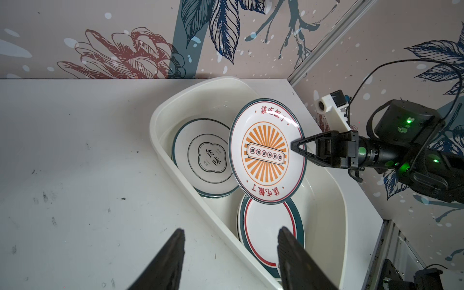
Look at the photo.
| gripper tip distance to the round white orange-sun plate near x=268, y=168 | 22.4 centimeters. |
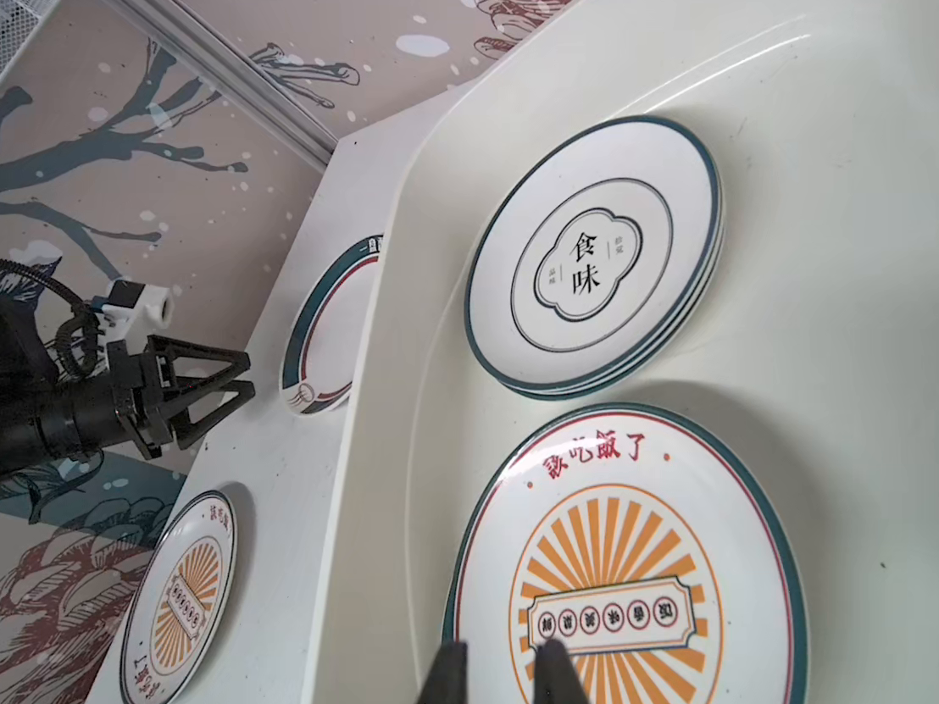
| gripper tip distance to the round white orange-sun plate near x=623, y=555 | 18.6 centimeters. |
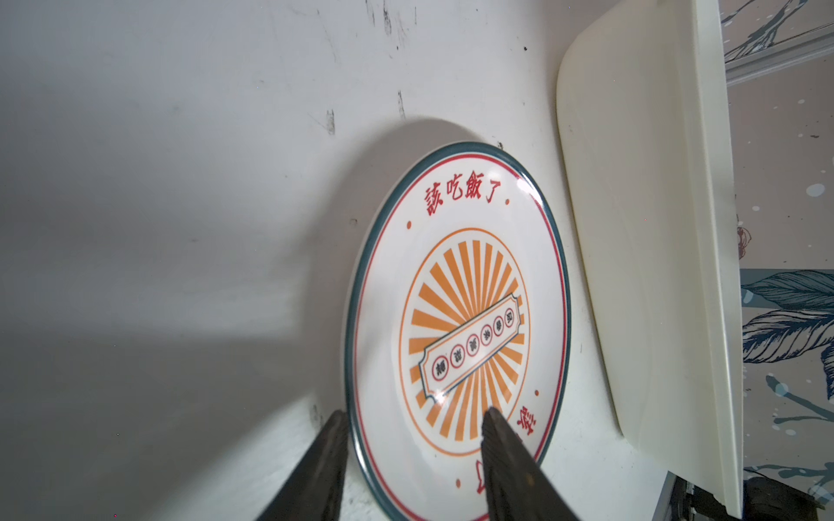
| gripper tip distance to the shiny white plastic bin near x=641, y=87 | 22.6 centimeters. |
